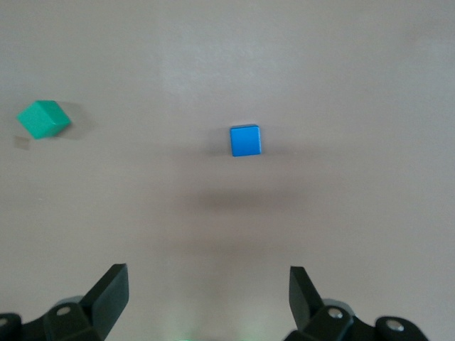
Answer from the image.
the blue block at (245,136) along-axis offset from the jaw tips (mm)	321
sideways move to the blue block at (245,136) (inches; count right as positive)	+1.6
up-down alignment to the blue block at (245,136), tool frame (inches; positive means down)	-3.3
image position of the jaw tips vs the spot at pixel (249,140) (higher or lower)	lower
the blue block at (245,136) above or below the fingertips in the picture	above
